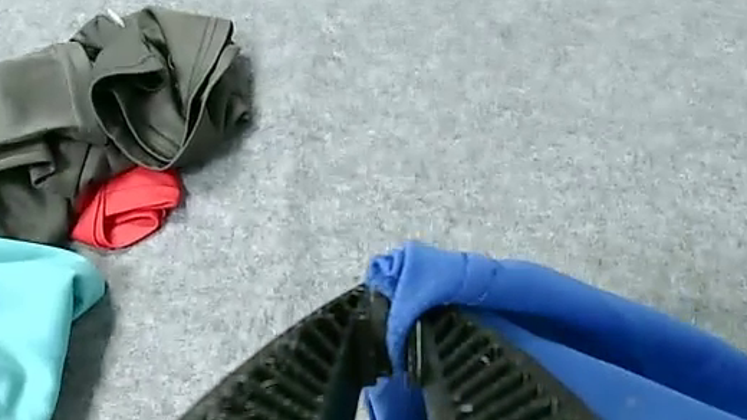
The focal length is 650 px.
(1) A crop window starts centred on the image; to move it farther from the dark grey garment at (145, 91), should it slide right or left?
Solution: right
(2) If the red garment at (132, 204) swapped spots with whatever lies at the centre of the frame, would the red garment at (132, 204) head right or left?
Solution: right
